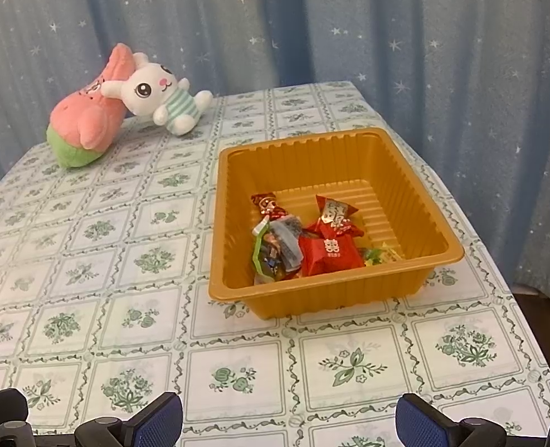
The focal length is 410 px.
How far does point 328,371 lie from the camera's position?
0.326 metres

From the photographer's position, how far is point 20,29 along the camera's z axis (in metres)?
0.947

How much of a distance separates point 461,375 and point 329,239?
18.2 cm

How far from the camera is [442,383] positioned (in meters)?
0.298

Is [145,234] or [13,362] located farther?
[145,234]

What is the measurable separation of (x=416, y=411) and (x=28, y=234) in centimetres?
64.8

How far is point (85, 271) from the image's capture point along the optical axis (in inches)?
19.12

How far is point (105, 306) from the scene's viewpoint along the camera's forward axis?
1.410 ft

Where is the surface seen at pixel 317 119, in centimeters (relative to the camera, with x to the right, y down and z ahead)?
(7.4, -18.7, 72.8)

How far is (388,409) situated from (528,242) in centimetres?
112.6

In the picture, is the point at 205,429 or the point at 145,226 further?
the point at 145,226

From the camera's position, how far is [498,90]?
828 mm

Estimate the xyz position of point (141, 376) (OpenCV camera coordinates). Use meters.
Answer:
(-0.123, 0.135, 0.347)

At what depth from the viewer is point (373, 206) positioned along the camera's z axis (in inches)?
19.75

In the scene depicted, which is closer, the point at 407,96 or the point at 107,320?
the point at 107,320

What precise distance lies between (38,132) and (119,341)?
108.3 cm

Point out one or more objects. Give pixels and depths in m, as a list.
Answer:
- orange tray (424,193): 0.399 m
- white rabbit (160,98): 0.718 m

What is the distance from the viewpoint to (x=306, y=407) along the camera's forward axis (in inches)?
11.88
